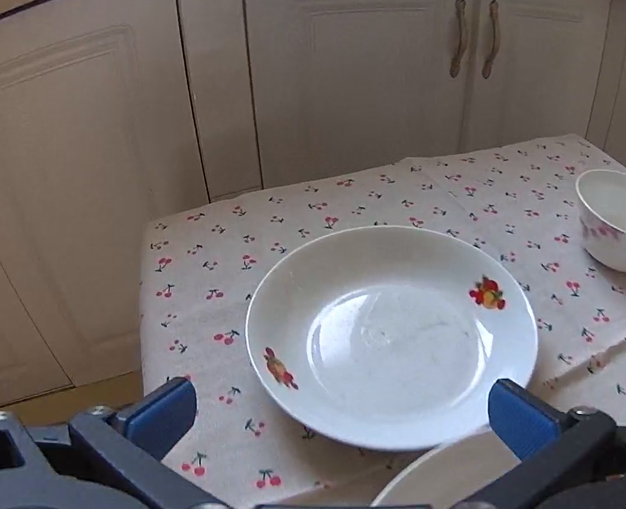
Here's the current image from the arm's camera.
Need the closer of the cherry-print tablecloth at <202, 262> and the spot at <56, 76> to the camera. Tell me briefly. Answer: Closer: the cherry-print tablecloth at <202, 262>
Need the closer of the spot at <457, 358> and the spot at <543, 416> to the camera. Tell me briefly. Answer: Closer: the spot at <543, 416>
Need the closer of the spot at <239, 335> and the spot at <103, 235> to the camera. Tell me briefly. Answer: Closer: the spot at <239, 335>
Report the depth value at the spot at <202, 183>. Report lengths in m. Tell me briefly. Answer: Its depth is about 0.676 meters.
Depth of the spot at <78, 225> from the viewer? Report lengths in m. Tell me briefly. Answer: Maybe 0.634 meters.
